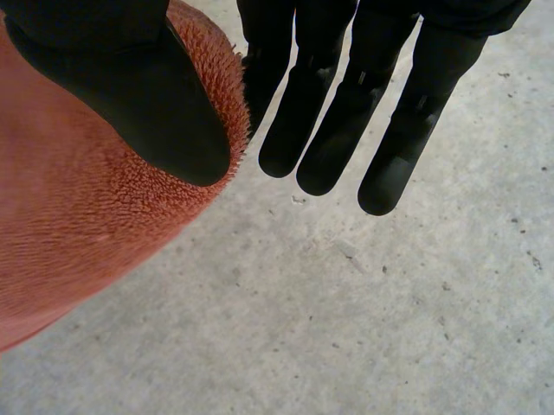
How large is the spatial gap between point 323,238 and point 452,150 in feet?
1.011

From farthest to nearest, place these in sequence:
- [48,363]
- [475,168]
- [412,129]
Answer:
[475,168] → [48,363] → [412,129]

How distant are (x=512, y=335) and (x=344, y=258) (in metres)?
0.306

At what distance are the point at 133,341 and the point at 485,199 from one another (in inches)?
26.10

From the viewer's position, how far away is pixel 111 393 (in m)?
0.522

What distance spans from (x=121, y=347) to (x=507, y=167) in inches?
29.92

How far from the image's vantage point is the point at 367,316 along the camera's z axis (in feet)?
1.854

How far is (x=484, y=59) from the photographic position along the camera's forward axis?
713 millimetres

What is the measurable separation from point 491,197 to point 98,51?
2.351ft

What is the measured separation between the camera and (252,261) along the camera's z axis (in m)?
0.583

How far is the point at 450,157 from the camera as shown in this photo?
2.124 feet

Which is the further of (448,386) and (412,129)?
(448,386)

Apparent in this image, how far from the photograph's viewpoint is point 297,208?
0.611m

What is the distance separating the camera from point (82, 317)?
0.550 m

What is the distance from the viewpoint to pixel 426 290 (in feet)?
1.900

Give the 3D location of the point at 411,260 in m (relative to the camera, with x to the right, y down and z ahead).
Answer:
(0.240, 0.098, 0.592)

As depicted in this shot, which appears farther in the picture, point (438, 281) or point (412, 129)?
point (438, 281)

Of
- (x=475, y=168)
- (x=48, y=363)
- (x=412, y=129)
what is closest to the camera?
(x=412, y=129)

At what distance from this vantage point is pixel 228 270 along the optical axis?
579 millimetres

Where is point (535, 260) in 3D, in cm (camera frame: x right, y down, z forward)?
(46.3, 9.9, 59.9)

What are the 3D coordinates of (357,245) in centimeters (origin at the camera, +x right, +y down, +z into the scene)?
(14.5, 7.2, 59.6)

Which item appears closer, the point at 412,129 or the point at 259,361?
the point at 412,129

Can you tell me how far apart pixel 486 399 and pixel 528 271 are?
0.228 m
